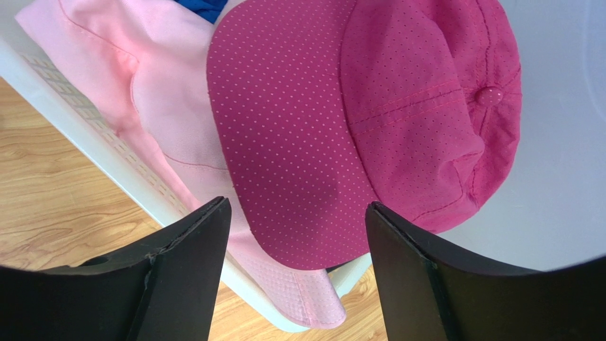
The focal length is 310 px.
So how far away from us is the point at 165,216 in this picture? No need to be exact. ~21 cm
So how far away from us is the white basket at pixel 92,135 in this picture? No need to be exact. ~19 cm
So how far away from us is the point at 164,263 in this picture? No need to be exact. ~8 cm
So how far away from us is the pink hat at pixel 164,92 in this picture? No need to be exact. ~17 cm
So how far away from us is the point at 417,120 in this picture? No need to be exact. ~16 cm
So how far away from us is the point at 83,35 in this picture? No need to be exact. ~17 cm
